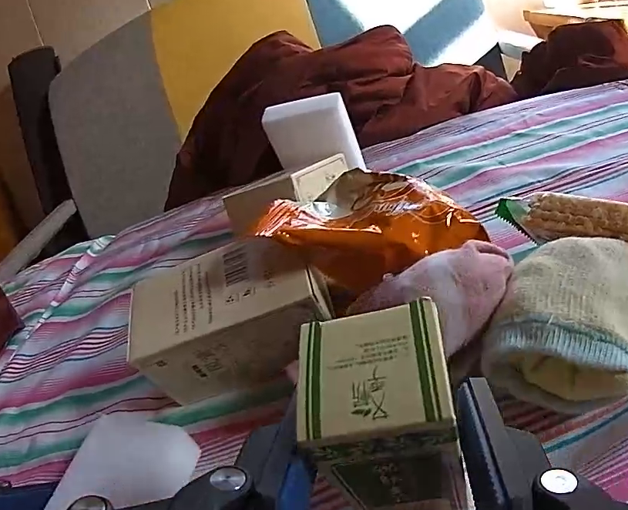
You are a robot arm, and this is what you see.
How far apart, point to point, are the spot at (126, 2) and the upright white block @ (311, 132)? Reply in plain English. It's about 122.9 cm.
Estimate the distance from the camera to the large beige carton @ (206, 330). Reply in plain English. About 20.7 cm from the camera.
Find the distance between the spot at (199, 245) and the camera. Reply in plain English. Roughly 42.7 cm from the viewpoint.
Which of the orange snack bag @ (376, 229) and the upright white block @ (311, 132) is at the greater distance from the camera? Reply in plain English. Looks like the upright white block.
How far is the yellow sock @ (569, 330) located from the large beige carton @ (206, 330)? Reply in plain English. My estimate is 14.9 cm.
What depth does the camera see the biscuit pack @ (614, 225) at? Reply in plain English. Somewhere near 17.2 cm.
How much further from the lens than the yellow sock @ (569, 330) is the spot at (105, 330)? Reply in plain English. That's about 21.2 cm.
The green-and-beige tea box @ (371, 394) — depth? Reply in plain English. Estimated at 9.7 cm.
